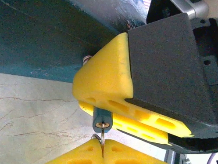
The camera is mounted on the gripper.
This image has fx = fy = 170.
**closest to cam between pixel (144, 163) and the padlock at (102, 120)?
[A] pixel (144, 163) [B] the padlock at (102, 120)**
A

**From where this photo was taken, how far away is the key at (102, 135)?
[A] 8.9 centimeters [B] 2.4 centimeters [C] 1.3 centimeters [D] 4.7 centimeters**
A

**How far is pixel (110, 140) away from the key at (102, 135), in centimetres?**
0.5 centimeters

